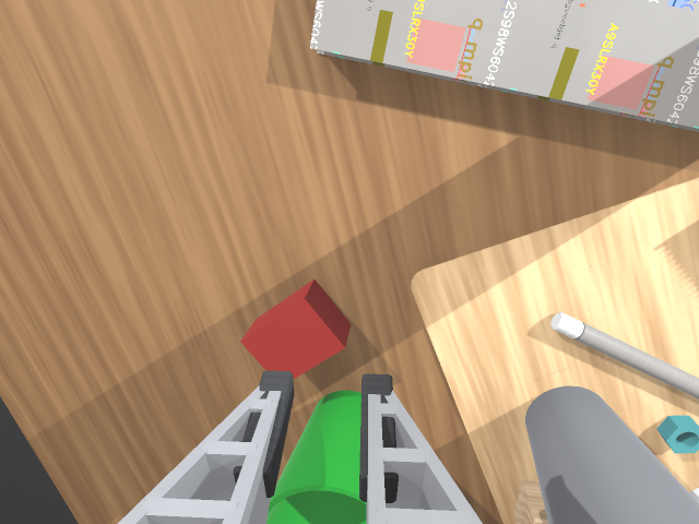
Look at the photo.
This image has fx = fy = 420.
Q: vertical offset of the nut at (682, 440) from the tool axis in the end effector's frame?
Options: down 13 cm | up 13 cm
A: down 13 cm
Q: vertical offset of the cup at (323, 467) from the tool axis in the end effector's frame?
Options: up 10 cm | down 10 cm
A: down 10 cm
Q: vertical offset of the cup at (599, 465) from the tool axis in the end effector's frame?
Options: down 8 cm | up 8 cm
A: down 8 cm
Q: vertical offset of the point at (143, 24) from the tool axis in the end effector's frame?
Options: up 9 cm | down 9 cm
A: up 9 cm
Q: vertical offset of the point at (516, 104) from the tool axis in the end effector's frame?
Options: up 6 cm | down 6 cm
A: up 6 cm
